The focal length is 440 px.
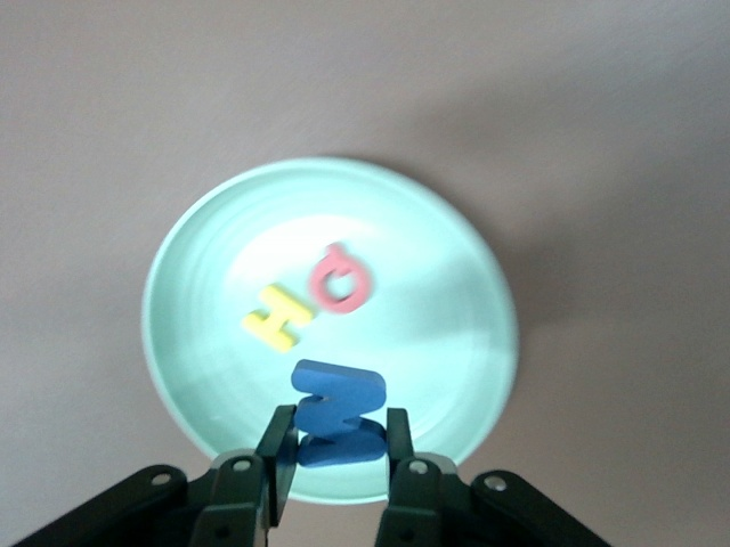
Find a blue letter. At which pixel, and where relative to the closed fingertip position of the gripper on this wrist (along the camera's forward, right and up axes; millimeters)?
[337, 411], offset (-21, 0, 19)

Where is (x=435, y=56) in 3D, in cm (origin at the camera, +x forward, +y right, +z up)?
(21.4, 3.2, 10.8)

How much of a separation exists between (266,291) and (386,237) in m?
0.075

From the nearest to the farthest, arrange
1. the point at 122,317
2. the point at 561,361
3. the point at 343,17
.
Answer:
the point at 343,17 → the point at 561,361 → the point at 122,317

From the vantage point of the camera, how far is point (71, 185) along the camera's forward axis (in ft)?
0.839

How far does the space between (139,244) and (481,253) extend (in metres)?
0.197

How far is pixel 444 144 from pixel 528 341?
0.119 metres

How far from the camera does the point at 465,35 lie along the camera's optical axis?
210 millimetres

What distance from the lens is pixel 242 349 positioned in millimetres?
265

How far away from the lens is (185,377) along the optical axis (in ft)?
0.861

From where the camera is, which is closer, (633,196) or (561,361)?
(633,196)

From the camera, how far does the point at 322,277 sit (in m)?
0.244

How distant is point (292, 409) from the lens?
0.155 metres

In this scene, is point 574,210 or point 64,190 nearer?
point 574,210

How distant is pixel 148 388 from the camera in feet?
0.950

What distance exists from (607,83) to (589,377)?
0.512ft

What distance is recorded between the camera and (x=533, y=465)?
272 millimetres

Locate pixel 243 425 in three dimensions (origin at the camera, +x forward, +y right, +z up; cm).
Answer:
(27.4, -7.8, -9.2)
